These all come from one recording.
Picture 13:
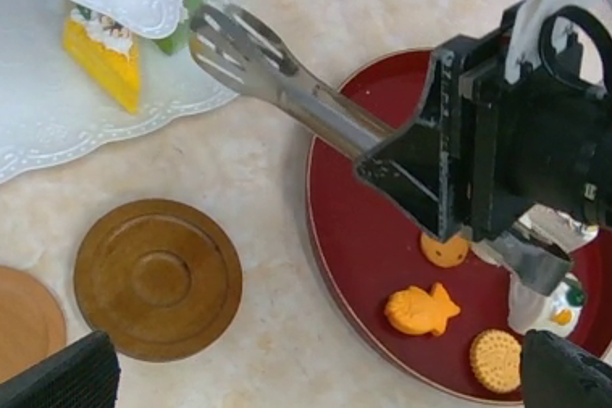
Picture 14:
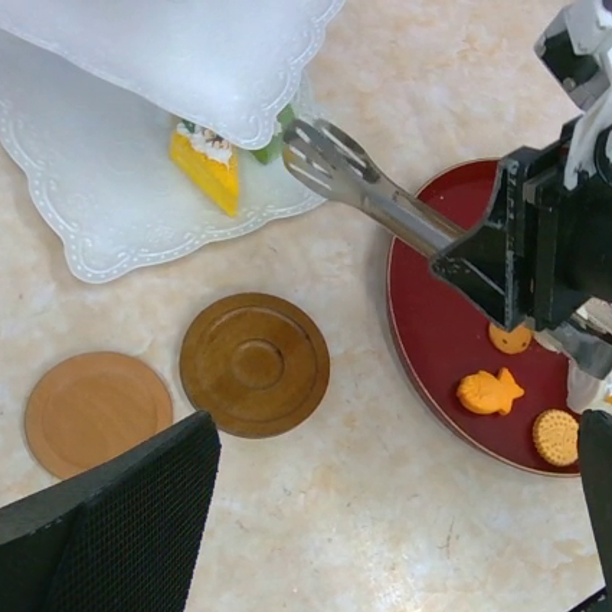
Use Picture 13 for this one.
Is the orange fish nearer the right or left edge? right
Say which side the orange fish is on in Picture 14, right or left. right
